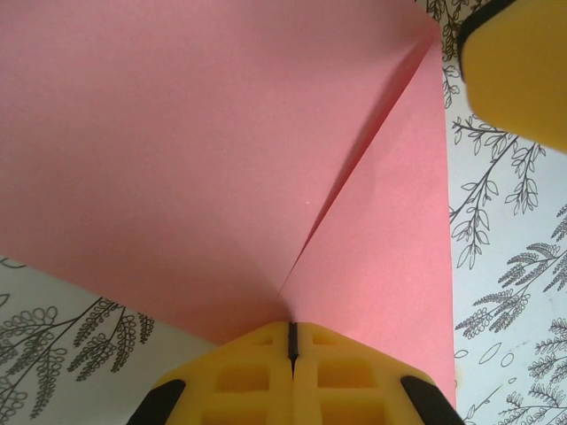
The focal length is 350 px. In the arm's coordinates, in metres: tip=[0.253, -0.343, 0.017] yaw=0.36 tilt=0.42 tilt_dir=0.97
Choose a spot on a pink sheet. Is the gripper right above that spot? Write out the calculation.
Pink sheet: at (190, 143)
Where the gripper would land: (290, 335)
Offset right in the picture ~ -0.024 m
Offset up in the picture ~ 0.053 m
Picture right, in the arm's axes = (cos(yaw), sin(yaw)) = (cos(0.36), sin(0.36)) = (0.936, 0.352)
Picture up, in the arm's axes = (-sin(yaw), cos(yaw)) = (-0.352, 0.936)
Move = offset right * picture right + offset up * picture up = -0.024 * (0.936, 0.352) + 0.053 * (-0.352, 0.936) = (-0.041, 0.041) m
New position = tip + move = (0.253, -0.343) + (-0.041, 0.041) = (0.212, -0.302) m
Length of the move = sqrt((-0.041)**2 + 0.041**2) = 0.058 m
Lined up (within 0.02 m)? 0.058 >= 0.02, so no
